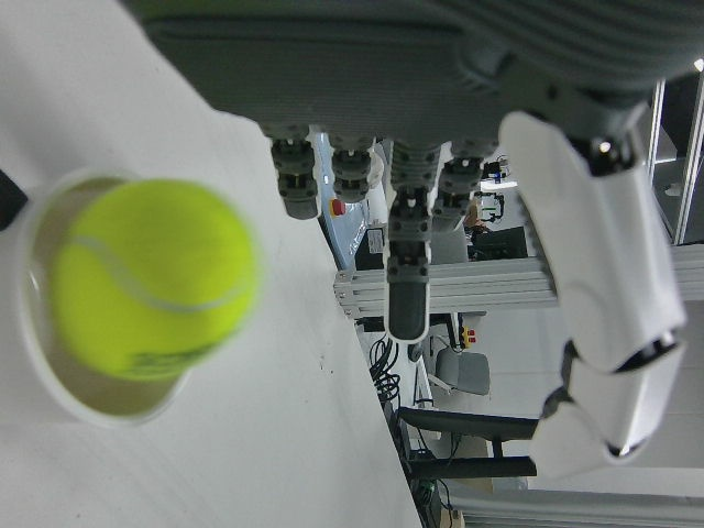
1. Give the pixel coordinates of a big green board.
Not in this picture
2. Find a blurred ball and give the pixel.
[150, 281]
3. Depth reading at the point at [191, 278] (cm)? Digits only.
17.1
